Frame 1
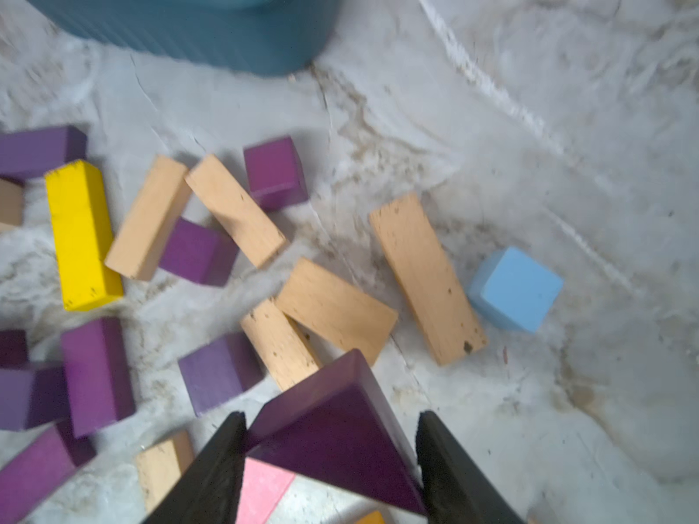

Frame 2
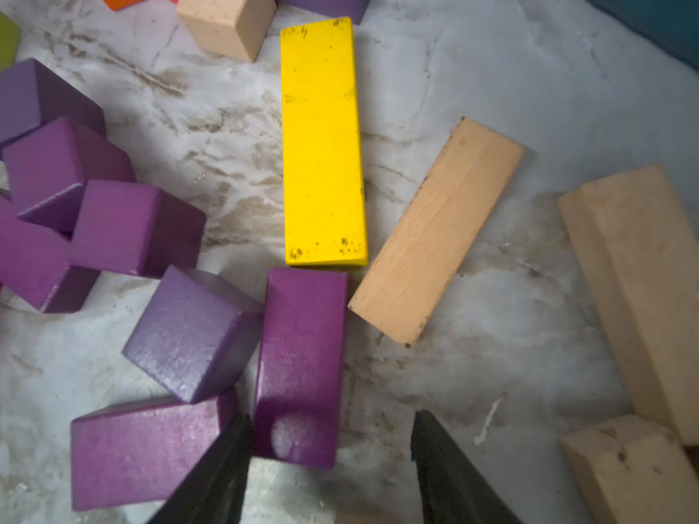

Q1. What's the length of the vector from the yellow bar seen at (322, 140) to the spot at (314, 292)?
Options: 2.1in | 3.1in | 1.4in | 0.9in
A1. 2.1in

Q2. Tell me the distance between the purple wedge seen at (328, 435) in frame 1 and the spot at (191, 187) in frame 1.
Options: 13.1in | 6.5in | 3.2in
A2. 6.5in

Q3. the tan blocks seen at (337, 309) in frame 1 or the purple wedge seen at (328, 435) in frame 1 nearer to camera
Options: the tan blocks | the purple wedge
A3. the purple wedge

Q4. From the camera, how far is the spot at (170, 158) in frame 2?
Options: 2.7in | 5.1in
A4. 5.1in

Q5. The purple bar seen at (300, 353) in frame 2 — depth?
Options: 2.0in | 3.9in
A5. 3.9in

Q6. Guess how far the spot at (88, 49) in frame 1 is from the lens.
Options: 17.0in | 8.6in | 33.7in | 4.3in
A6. 8.6in

